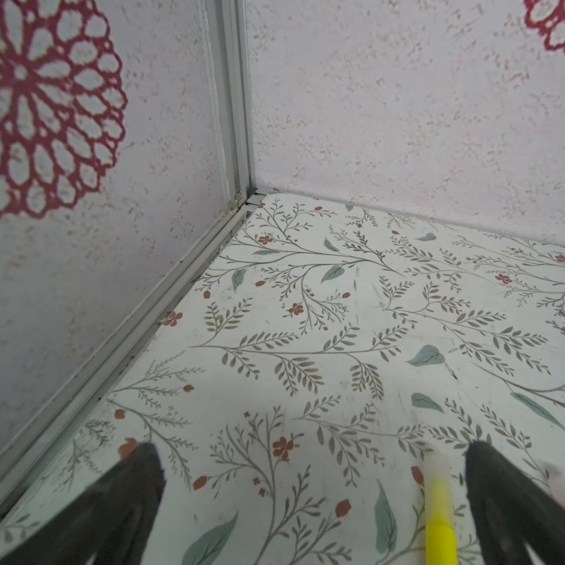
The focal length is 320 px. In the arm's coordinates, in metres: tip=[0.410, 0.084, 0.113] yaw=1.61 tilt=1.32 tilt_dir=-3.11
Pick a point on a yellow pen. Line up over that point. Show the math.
Yellow pen: at (439, 499)
Going straight down, the gripper lands at: (308, 553)
Gap right in the image ≈ 0.075 m
Gap up in the image ≈ 0.022 m
Image right, in the arm's axes = (cos(yaw), sin(yaw)) = (cos(1.61), sin(1.61)) = (-0.039, 0.999)
Image up, in the arm's axes = (-sin(yaw), cos(yaw)) = (-0.999, -0.039)
Move = gap right · image right + gap up · image up = 0.075 · (-0.039, 0.999) + 0.022 · (-0.999, -0.039) = (-0.025, 0.074) m
New position = tip + move = (0.410, 0.084) + (-0.025, 0.074) = (0.385, 0.158) m
Distance to move = √((-0.025)² + 0.074²) = 0.078 m
Lined up to begin with (within 0.02 m)? 0.078 ≥ 0.02, so no
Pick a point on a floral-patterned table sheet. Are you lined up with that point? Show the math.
Floral-patterned table sheet: at (366, 338)
Going straight down, the gripper lands at: (308, 553)
Gap right in the image ≈ 0.047 m
Gap up in the image ≈ 0.135 m
Image right, in the arm's axes = (cos(yaw), sin(yaw)) = (cos(1.61), sin(1.61)) = (-0.039, 0.999)
Image up, in the arm's axes = (-sin(yaw), cos(yaw)) = (-0.999, -0.039)
Move = gap right · image right + gap up · image up = 0.047 · (-0.039, 0.999) + 0.135 · (-0.999, -0.039) = (-0.137, 0.042) m
New position = tip + move = (0.410, 0.084) + (-0.137, 0.042) = (0.273, 0.126) m
Distance to move = √((-0.137)² + 0.042²) = 0.143 m
Lined up (within 0.02 m)? 0.143 ≥ 0.02, so no
